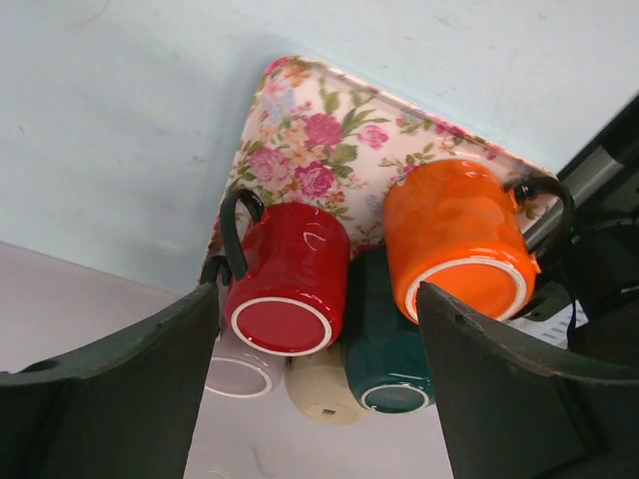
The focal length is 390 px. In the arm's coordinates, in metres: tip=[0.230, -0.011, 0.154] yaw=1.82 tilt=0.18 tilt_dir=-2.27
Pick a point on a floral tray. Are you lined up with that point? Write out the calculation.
Floral tray: pixel (319, 131)
Going straight down, the gripper lands at: (342, 123)
Error right in the picture ≈ -0.014 m
Error up in the picture ≈ -0.007 m
Picture right, in the arm's axes = (cos(yaw), sin(yaw)) = (cos(1.82), sin(1.82)) = (-0.247, 0.969)
Picture up, in the arm's axes = (-sin(yaw), cos(yaw)) = (-0.969, -0.247)
Move = error right × picture right + error up × picture up = -0.014 × (-0.247, 0.969) + (-0.007) × (-0.969, -0.247) = (0.010, -0.012) m
Target = tip + move = (0.230, -0.011) + (0.010, -0.012) = (0.240, -0.023) m
Length of the move = √(0.010² + (-0.012)²) = 0.016 m
Lined up (within 0.02 m)? 0.016 < 0.02, so yes
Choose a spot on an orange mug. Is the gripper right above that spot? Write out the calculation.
Orange mug: pixel (454, 235)
Going straight down, the gripper lands at: (342, 123)
Error right in the picture ≈ 0.069 m
Error up in the picture ≈ -0.030 m
Picture right, in the arm's axes = (cos(yaw), sin(yaw)) = (cos(1.82), sin(1.82)) = (-0.247, 0.969)
Picture up, in the arm's axes = (-sin(yaw), cos(yaw)) = (-0.969, -0.247)
Move = error right × picture right + error up × picture up = 0.069 × (-0.247, 0.969) + (-0.030) × (-0.969, -0.247) = (0.012, 0.074) m
Target = tip + move = (0.230, -0.011) + (0.012, 0.074) = (0.242, 0.063) m
Length of the move = √(0.012² + 0.074²) = 0.075 m
Lined up (within 0.02 m)? 0.075 ≥ 0.02, so no
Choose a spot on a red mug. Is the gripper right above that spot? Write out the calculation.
Red mug: pixel (291, 280)
Going straight down, the gripper lands at: (342, 123)
Error right in the picture ≈ -0.026 m
Error up in the picture ≈ -0.073 m
Picture right, in the arm's axes = (cos(yaw), sin(yaw)) = (cos(1.82), sin(1.82)) = (-0.247, 0.969)
Picture up, in the arm's axes = (-sin(yaw), cos(yaw)) = (-0.969, -0.247)
Move = error right × picture right + error up × picture up = -0.026 × (-0.247, 0.969) + (-0.073) × (-0.969, -0.247) = (0.077, -0.007) m
Target = tip + move = (0.230, -0.011) + (0.077, -0.007) = (0.307, -0.018) m
Length of the move = √(0.077² + (-0.007)²) = 0.077 m
Lined up (within 0.02 m)? 0.077 ≥ 0.02, so no
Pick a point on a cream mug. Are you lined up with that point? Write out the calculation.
Cream mug: pixel (319, 383)
Going straight down, the gripper lands at: (342, 123)
Error right in the picture ≈ -0.008 m
Error up in the picture ≈ -0.196 m
Picture right, in the arm's axes = (cos(yaw), sin(yaw)) = (cos(1.82), sin(1.82)) = (-0.247, 0.969)
Picture up, in the arm's axes = (-sin(yaw), cos(yaw)) = (-0.969, -0.247)
Move = error right × picture right + error up × picture up = -0.008 × (-0.247, 0.969) + (-0.196) × (-0.969, -0.247) = (0.192, 0.041) m
Target = tip + move = (0.230, -0.011) + (0.192, 0.041) = (0.422, 0.030) m
Length of the move = √(0.192² + 0.041²) = 0.196 m
Lined up (within 0.02 m)? 0.196 ≥ 0.02, so no
